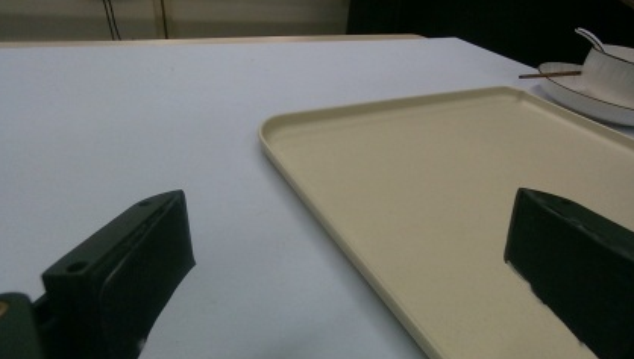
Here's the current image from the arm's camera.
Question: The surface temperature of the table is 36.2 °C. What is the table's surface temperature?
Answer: 36.2 °C

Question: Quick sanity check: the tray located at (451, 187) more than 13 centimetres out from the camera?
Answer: yes

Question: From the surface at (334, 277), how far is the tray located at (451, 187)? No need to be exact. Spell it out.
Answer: thirteen centimetres

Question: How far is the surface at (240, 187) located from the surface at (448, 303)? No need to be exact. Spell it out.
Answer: fourteen centimetres

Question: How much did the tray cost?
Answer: Can't tell from the photo

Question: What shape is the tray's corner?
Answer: Rounded

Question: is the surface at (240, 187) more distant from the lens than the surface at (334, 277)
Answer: yes

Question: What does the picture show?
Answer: A beige tray lies on a white table between two dark gripper fingers, with white dishes at the right edge.

